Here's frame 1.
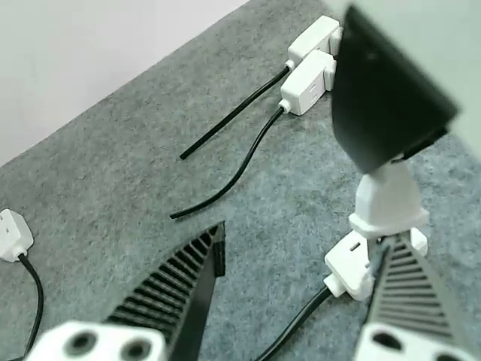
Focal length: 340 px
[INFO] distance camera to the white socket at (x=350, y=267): 17 cm
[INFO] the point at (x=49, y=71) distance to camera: 38 cm
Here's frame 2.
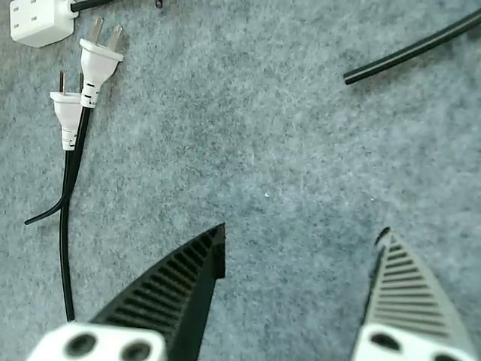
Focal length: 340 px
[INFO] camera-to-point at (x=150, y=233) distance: 20 cm
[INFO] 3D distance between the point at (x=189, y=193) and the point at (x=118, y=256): 7 cm
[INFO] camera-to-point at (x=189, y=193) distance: 18 cm
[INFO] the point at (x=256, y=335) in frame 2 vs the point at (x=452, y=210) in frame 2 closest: the point at (x=452, y=210) in frame 2
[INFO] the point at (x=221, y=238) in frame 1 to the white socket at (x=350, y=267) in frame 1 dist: 9 cm
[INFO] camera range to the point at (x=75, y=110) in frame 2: 22 cm
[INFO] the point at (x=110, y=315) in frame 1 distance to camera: 8 cm
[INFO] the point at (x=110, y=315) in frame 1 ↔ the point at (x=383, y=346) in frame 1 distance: 6 cm
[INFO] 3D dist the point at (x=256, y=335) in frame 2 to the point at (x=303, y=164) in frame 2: 8 cm
